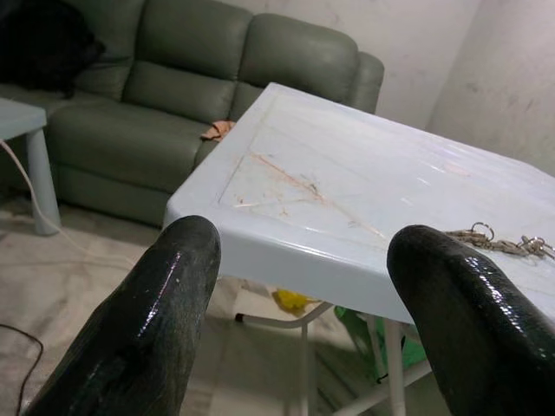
1. If I'm looking through this camera, how far away is point x=421, y=304? Report lengths in centimeters. Number only.
8.7
2. If I'm looking through this camera, how far away is point x=435, y=297? Report lengths in centimeters. Number only.
8.0
3. If I'm looking through this camera, how far away is point x=15, y=371? Report lengths in centimeters. Number only.
85.5
4. If I'm looking through this camera, how far away is point x=342, y=256? Report lengths in centimeters. Number only.
27.2
